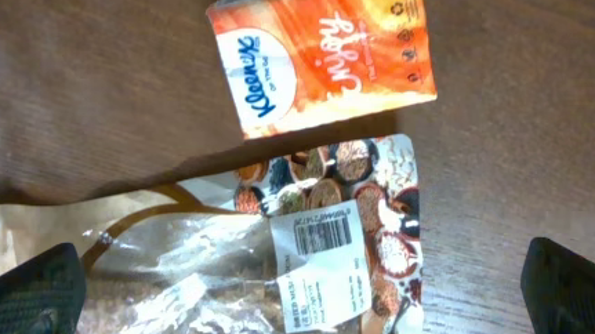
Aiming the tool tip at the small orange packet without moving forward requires 0.3 inches right and 1.0 inches up.
